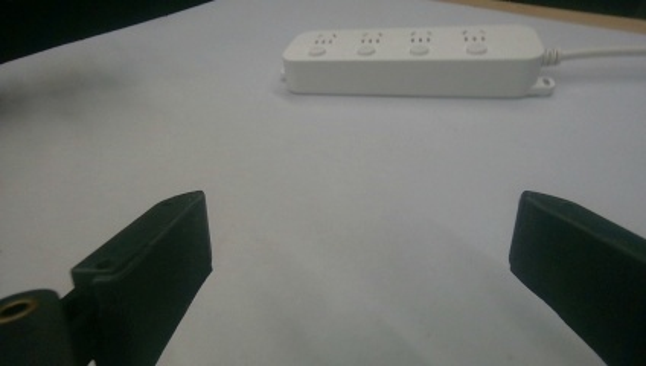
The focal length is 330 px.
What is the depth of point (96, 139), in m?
0.277
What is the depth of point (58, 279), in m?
0.173
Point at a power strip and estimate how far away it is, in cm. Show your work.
Position in the image: (456, 61)
Opposite edges: (284, 61), (541, 61)
Apparent span = 541 − 284 = 257 px
Real span ≈ 19.3 cm
Depth = focal length × real span / apparent span = 330 × 19.3 / 257 = 24.8 cm
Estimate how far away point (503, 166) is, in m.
0.200
